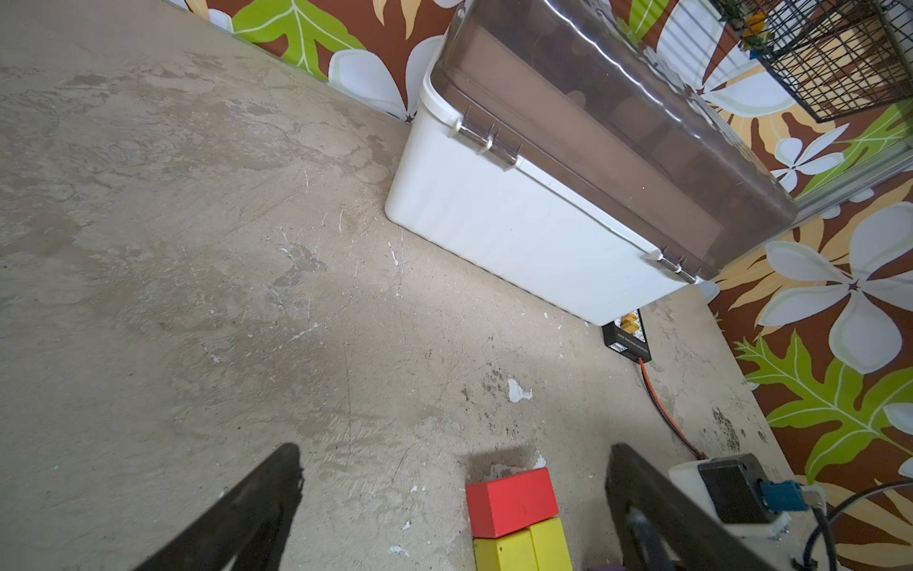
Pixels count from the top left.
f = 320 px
Of the brown lid and the red block at [515, 502], the object with the smaller distance to the gripper's fingertips is the red block.
Vertical direction in the photo, the brown lid to the yellow block at [509, 550]: down.
Compared with the jaws, the yellow block at [509, 550] is further to the right in the image.
